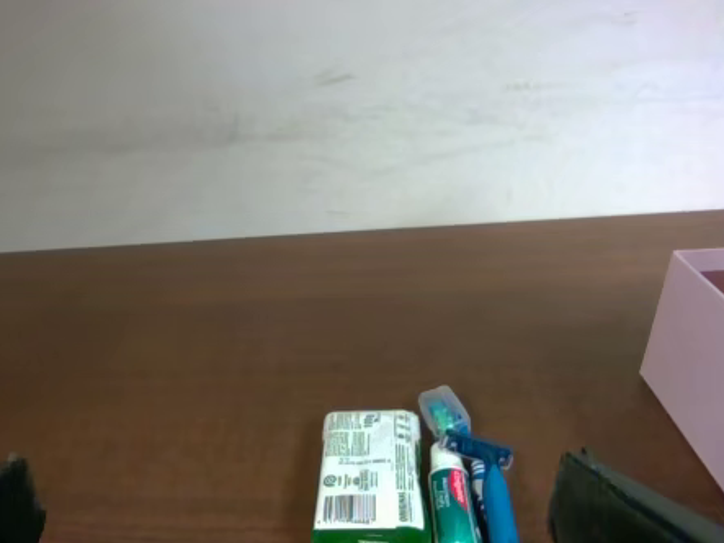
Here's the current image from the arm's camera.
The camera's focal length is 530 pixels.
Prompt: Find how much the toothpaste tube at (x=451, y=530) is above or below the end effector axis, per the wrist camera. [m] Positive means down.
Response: 0.140

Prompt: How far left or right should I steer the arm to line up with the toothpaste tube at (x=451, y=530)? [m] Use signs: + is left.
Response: -0.074

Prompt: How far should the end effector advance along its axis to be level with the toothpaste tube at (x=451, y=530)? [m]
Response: 0.107

